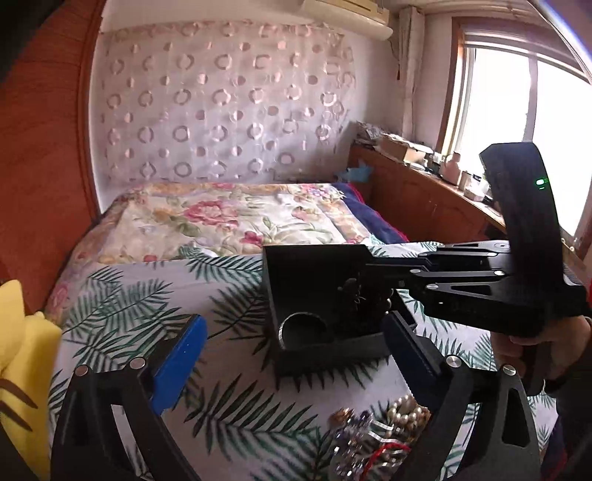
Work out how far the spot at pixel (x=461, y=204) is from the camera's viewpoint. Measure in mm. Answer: Maybe 1094 mm.
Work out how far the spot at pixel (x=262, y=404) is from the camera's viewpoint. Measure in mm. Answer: Maybe 159 mm.
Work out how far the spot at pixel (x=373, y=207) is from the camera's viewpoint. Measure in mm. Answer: Maybe 1888 mm.
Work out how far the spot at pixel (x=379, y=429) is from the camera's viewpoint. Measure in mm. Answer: Maybe 143 mm.
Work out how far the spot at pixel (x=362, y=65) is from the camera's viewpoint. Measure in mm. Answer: Maybe 1561 mm.
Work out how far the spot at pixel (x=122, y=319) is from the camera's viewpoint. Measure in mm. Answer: Maybe 195 mm.
